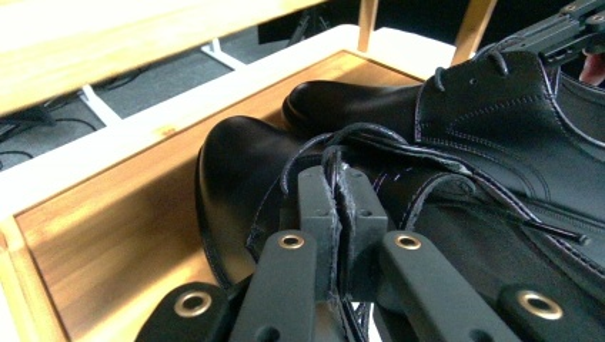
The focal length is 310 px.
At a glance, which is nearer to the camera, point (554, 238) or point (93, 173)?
point (554, 238)

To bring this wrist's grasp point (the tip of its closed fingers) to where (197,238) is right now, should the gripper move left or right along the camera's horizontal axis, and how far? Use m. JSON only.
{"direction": "left", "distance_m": 0.093}

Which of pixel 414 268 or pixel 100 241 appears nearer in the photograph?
pixel 414 268

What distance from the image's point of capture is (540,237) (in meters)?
0.134

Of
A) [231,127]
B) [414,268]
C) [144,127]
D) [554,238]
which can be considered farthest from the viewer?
[144,127]

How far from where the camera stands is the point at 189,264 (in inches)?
9.05

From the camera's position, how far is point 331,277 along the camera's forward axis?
0.270 feet

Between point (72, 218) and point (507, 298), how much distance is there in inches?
12.22

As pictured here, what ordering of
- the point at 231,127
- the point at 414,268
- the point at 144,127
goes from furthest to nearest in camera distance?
the point at 144,127
the point at 231,127
the point at 414,268

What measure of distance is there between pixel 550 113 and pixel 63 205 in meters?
0.359

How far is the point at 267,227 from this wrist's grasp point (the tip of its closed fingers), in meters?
0.053

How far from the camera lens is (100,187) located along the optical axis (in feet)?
0.932

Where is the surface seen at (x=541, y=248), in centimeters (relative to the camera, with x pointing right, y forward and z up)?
(10.2, 13.1, -3.3)

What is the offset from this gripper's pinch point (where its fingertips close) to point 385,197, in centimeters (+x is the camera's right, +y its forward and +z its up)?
(2.7, 2.2, -0.4)

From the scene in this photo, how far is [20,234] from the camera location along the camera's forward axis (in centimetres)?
25.2

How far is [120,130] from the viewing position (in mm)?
337

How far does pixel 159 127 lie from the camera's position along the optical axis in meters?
0.341

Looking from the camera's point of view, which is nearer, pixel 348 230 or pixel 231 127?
pixel 348 230

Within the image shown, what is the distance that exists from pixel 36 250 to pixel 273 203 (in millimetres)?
215

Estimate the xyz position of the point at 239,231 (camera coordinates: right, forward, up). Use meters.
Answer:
(-0.035, 0.171, -0.033)

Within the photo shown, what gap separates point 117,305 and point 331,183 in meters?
0.193

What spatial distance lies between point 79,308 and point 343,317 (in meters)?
0.214

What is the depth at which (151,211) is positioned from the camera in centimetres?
26.4

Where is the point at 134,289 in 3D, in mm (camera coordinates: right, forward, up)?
(-119, 218, -84)

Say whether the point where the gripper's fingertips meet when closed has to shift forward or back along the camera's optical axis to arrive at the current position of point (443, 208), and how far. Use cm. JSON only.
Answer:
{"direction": "forward", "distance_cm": 4.4}

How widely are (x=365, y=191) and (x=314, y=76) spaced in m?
0.344

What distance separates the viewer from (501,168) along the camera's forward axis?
0.162m
